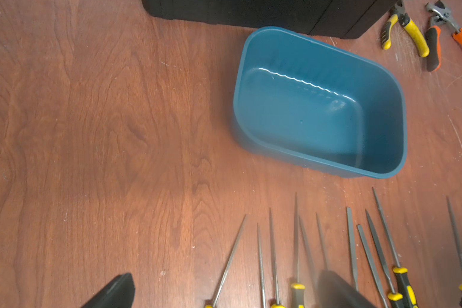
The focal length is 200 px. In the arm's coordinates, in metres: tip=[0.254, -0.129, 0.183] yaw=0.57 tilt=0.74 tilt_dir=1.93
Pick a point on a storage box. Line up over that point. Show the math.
Storage box: at (301, 63)
Spot straight below the gripper: (202, 240)
Offset right in the picture ≈ 0.141 m
Offset up in the picture ≈ 0.242 m
Picture right, in the arm's axes = (cos(yaw), sin(yaw)) = (cos(0.57), sin(0.57)) = (0.842, 0.540)
Picture up, in the arm's axes = (-sin(yaw), cos(yaw)) = (-0.540, 0.842)
Move = offset right · picture right + offset up · picture up = 0.141 · (0.842, 0.540) + 0.242 · (-0.540, 0.842) = (-0.012, 0.280) m
Goal = tip + move = (0.254, -0.129) + (-0.012, 0.280) = (0.242, 0.151) m
Distance to move = √((-0.012)² + 0.280²) = 0.280 m
Lined up before moving (within 0.02 m)? 0.280 ≥ 0.02, so no
